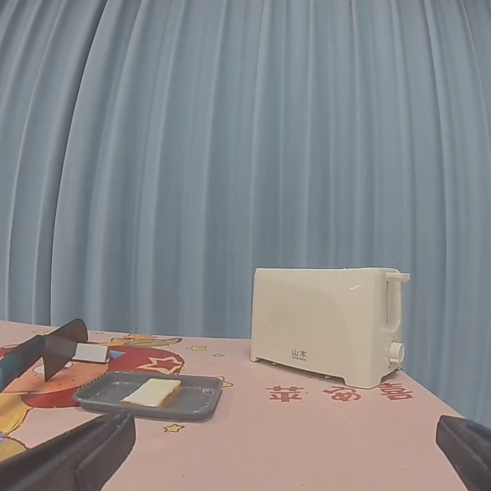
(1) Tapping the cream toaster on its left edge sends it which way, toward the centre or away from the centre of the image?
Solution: away from the centre
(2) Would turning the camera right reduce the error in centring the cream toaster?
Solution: yes
